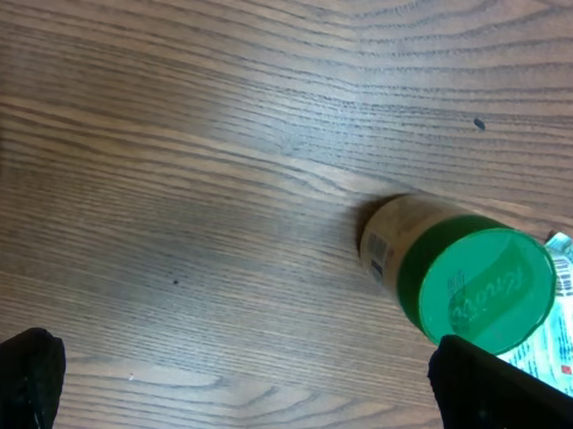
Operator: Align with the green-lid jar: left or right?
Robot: Right.
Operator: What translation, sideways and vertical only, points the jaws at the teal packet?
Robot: Right 7.8 in, down 4.8 in.
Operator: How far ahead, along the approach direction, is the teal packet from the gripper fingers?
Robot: 4.5 in.
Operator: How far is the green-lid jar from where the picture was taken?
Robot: 6.9 in.
